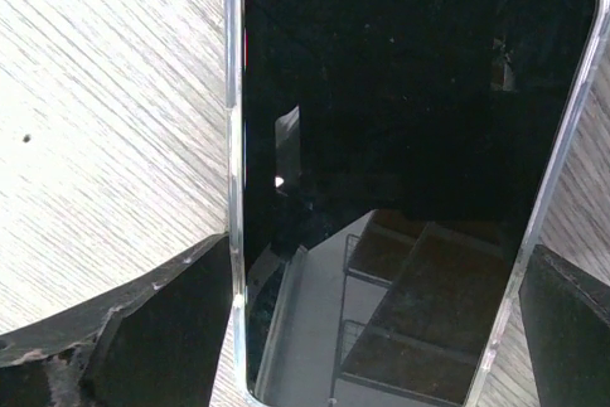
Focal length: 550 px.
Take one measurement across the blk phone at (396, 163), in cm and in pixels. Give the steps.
True span ≈ 7.7 cm
Edges: (230, 147), (556, 179)
Span in pixels = √((556 − 230)² + (179 − 147)²) = 328 px
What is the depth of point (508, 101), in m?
0.118
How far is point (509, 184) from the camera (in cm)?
12.9
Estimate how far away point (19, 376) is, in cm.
6.2
